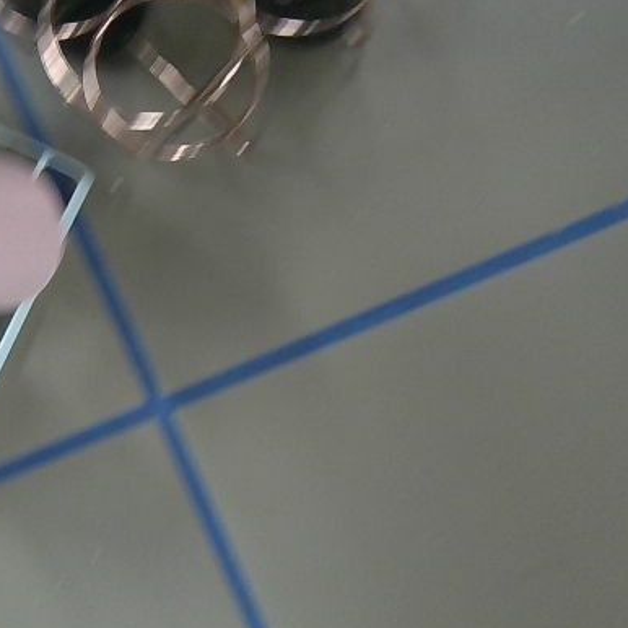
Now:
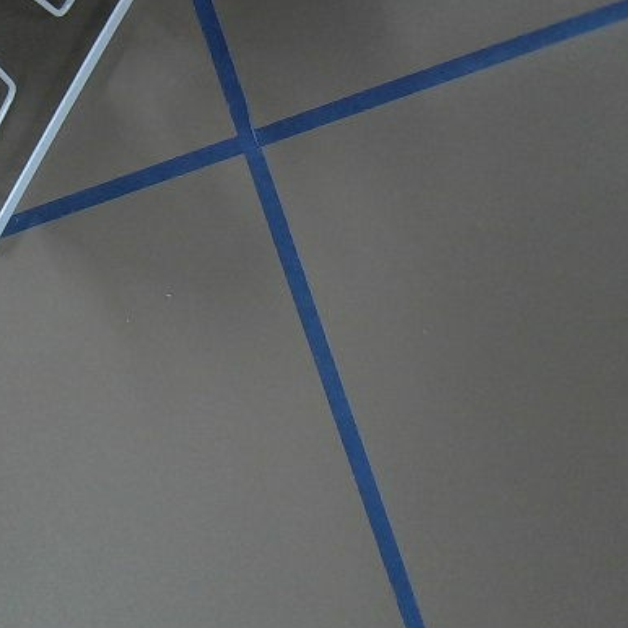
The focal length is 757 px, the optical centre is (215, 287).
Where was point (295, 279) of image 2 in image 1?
[210, 538]
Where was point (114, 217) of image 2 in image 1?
[38, 486]
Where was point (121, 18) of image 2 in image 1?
[33, 303]
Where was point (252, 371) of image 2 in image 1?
out of view
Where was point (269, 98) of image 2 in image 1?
[175, 366]
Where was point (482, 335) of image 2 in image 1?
[397, 588]
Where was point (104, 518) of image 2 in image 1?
out of view
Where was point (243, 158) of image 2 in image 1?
[155, 423]
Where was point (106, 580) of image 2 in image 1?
out of view
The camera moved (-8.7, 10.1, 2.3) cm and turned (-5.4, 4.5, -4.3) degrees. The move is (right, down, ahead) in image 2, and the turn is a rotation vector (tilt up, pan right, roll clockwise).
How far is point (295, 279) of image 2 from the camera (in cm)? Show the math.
Same point in image 1: (210, 538)
Lens distortion: small
Corrected for the turn = (210, 538) rotated by (5.4, -4.5, 4.3) degrees = (136, 459)
Disparity in y = 459 − 279 = 180 px
Pixels from centre = 459 − 287 = 172 px
Depth = (focal length × move down − pixels from centre × move ahead) ÷ disparity = (757 × 10.1 − 172 × 2.3) ÷ 180 = (7645.7 − 395.6) ÷ 180 = 7250.1 ÷ 180 = 40.3 cm
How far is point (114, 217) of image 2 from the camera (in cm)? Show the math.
Same point in image 1: (38, 486)
Lens distortion: small
Corrected for the turn = (38, 486) rotated by (5.4, -4.5, 4.3) degrees = (-34, 399)
Disparity in y = 399 − 217 = 182 px
Pixels from centre = 399 − 287 = 112 px
Depth = (focal length × move down − pixels from centre × move ahead) ÷ disparity = (757 × 10.1 − 112 × 2.3) ÷ 182 = (7645.7 − 257.6) ÷ 182 = 7388.1 ÷ 182 = 40.6 cm
